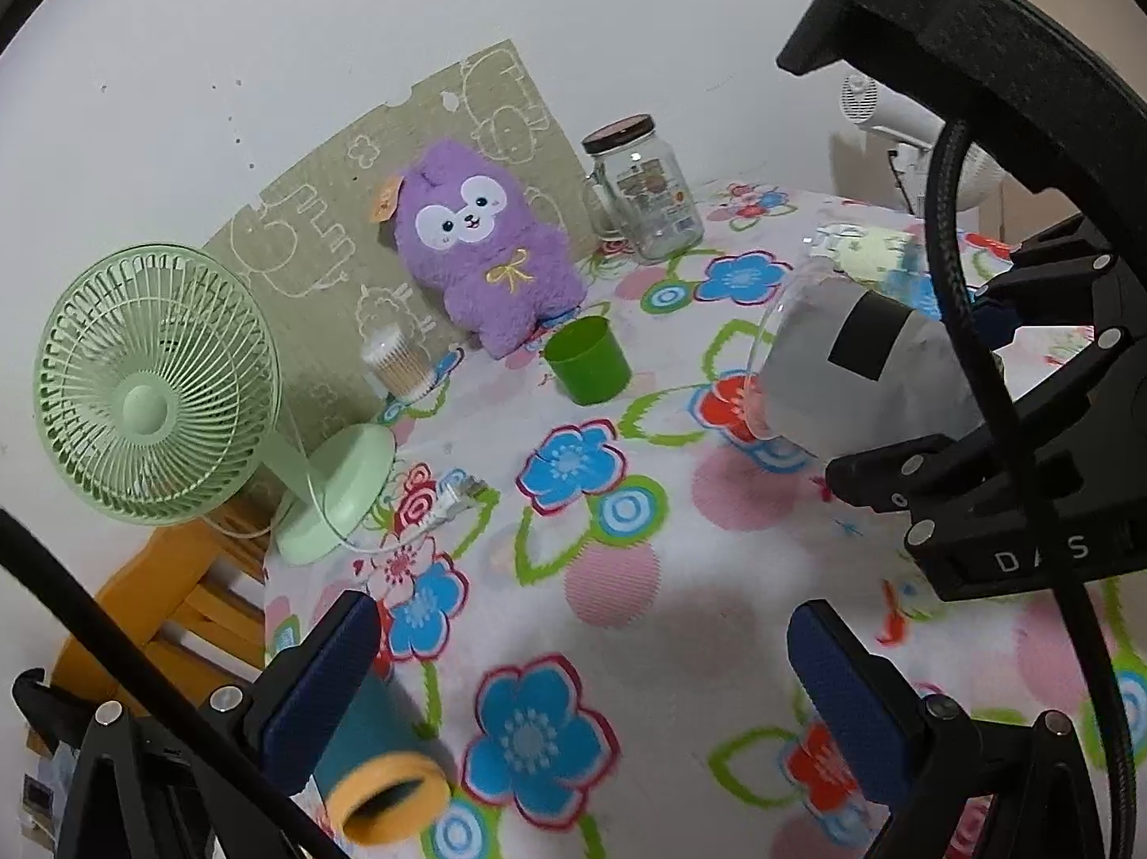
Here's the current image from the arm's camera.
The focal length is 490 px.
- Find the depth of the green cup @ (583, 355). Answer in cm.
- 32.0 centimetres.
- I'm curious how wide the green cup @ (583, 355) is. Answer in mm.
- 48 millimetres.
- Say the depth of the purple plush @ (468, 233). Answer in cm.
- 40.6 centimetres.
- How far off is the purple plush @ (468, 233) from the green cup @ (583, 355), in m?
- 0.192 metres.
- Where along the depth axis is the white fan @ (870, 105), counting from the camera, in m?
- 0.452 metres.
